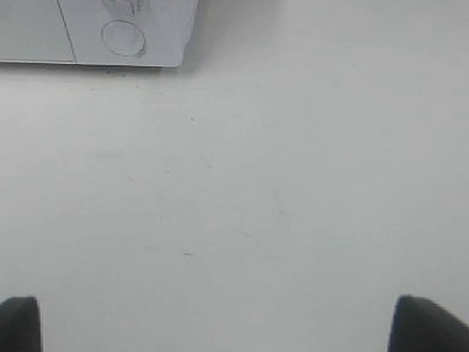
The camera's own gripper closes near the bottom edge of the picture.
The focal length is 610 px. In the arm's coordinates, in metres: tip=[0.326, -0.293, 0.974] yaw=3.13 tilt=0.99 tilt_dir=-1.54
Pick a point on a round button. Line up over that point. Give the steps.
Round button: at (124, 40)
Spot straight below the gripper: below the image
Gap right in the image ≈ -0.080 m
Gap up in the image ≈ 0.346 m
Image right, in the arm's axes = (cos(yaw), sin(yaw)) = (cos(3.13), sin(3.13)) = (-1.000, 0.012)
Image up, in the arm's axes = (-sin(yaw), cos(yaw)) = (-0.012, -1.000)
Move = gap right · image right + gap up · image up = -0.080 · (-1.000, 0.012) + 0.346 · (-0.012, -1.000) = (0.076, -0.347) m
New position = tip + move = (0.326, -0.293) + (0.076, -0.347) = (0.402, -0.640) m
Length of the move = √(0.076² + (-0.347)²) = 0.355 m
Already lined up (within 0.02 m)? 0.355 ≥ 0.02, so no
